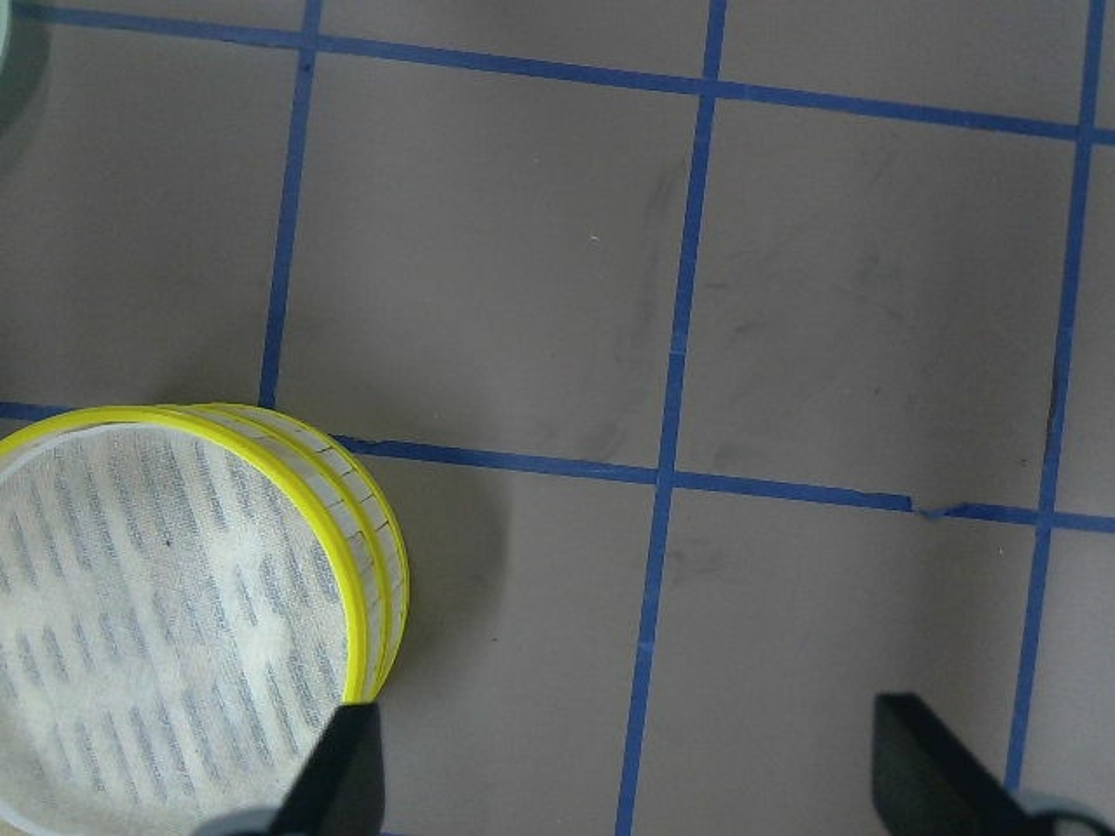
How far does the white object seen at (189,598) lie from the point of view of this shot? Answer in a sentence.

I'd estimate 40cm.

